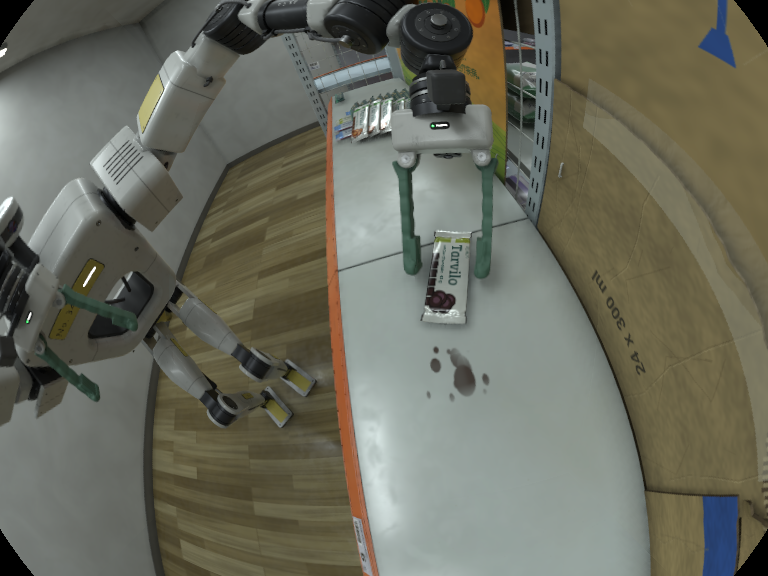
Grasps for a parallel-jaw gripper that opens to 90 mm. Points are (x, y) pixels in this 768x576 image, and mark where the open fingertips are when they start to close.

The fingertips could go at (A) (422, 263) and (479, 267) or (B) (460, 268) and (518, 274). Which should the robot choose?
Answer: A

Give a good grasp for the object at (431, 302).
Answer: [[421, 272], [478, 275]]

